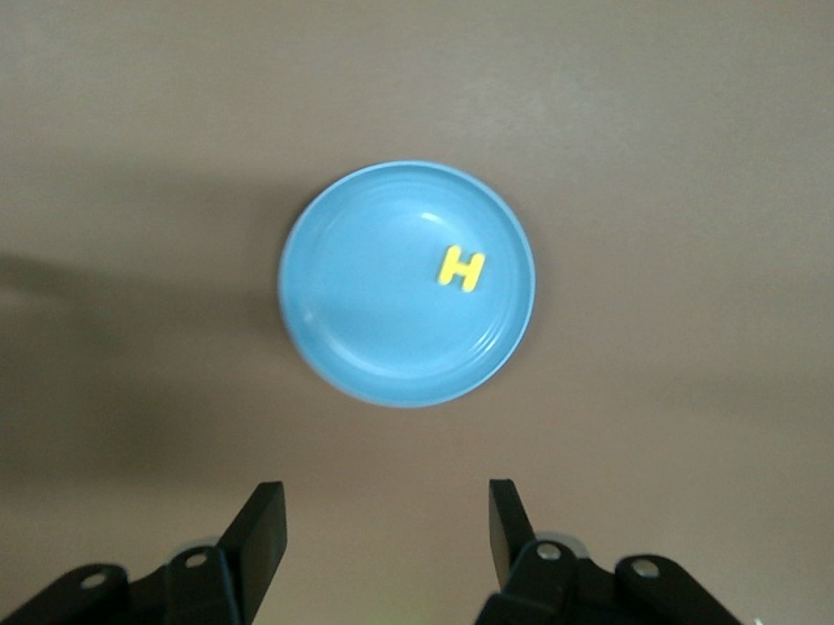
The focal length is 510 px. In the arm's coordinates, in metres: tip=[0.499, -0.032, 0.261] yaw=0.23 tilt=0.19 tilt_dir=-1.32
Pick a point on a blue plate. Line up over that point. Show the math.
Blue plate: at (407, 276)
Going straight down, the gripper lands at: (401, 292)
Offset right in the image ≈ 0.005 m
Offset up in the image ≈ 0.013 m
Image right, in the arm's axes = (cos(yaw), sin(yaw)) = (cos(0.23), sin(0.23)) = (0.974, 0.228)
Image up, in the arm's axes = (-sin(yaw), cos(yaw)) = (-0.228, 0.974)
Move = offset right × image right + offset up × image up = 0.005 × (0.974, 0.228) + 0.013 × (-0.228, 0.974) = (0.002, 0.014) m
Target = tip + move = (0.499, -0.032) + (0.002, 0.014) = (0.501, -0.018) m
Length of the move = √(0.002² + 0.014²) = 0.014 m
Lined up already (within 0.02 m)? 0.014 < 0.02, so yes
